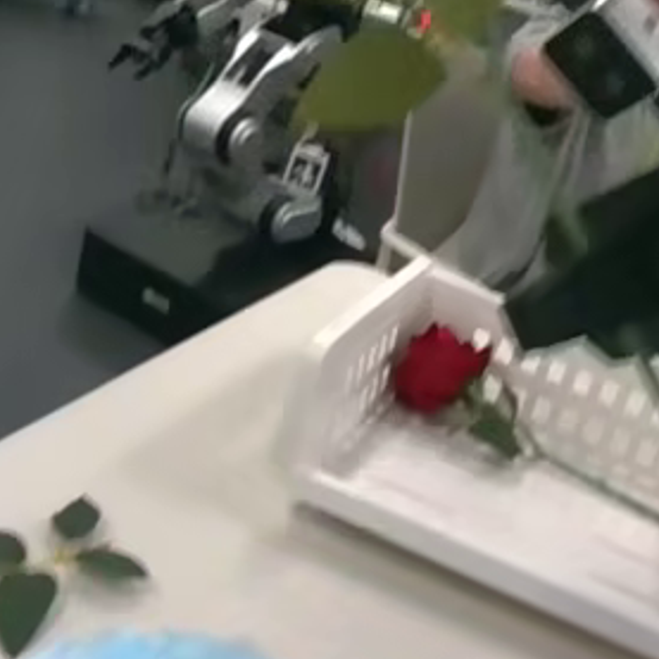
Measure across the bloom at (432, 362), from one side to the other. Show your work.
True span: about 6.0 cm
Edge pixels: (410, 340), (461, 391)
Apparent span = sqrt((461 - 410)^2 + (391 - 340)^2) = 72 px
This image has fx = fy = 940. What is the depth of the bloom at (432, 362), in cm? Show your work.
Distance = focal length * true span / apparent span = 940 * 6.0 / 72 = 78.3 cm
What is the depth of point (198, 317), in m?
2.24
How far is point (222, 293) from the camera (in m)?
2.25
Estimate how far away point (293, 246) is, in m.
2.65
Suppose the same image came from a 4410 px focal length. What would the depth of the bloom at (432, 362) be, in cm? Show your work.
Distance = focal length * true span / apparent span = 4410 * 6.0 / 72 = 367.5 cm
